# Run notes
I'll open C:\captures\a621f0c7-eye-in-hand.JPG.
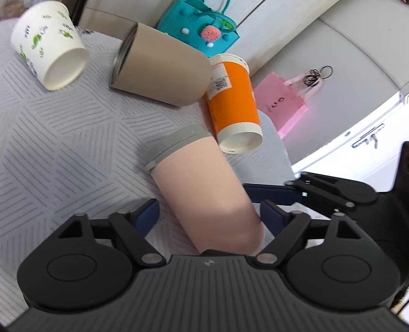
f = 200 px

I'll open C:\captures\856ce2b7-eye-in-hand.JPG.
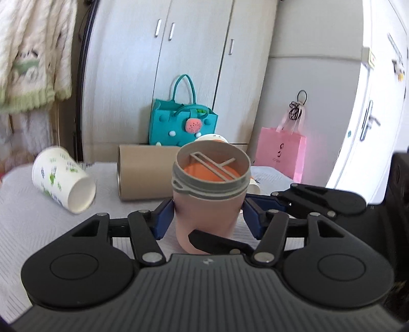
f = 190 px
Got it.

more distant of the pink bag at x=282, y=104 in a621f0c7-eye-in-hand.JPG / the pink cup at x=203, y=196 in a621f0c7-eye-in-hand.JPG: the pink bag
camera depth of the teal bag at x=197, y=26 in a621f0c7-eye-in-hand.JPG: 578 mm
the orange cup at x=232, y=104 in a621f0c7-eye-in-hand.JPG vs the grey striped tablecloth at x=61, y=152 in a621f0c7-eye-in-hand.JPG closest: the grey striped tablecloth
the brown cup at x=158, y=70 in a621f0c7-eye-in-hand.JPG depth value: 167 mm
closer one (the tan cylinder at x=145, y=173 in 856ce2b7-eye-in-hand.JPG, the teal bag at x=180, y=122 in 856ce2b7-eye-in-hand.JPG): the tan cylinder
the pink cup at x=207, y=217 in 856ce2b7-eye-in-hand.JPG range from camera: 128 mm
